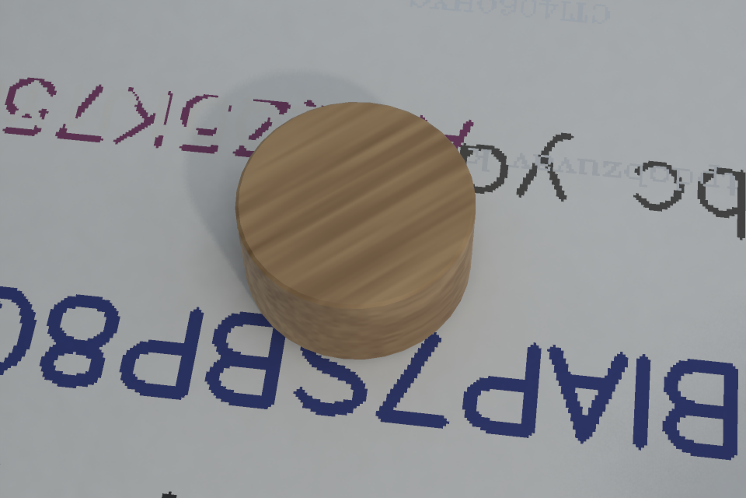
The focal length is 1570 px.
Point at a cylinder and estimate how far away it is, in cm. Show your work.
Position in the image: (356, 229)
Opposite edges: (355, 102), (355, 359)
Span in the image = 359 - 102 = 257 px
True span ≈ 6.1 cm
Distance from the camera = focal length × true span / span in the image = 1570 × 6.1 / 257 = 37.3 cm
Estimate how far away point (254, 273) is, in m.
0.358
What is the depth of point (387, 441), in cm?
35.9
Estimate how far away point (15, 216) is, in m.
0.390
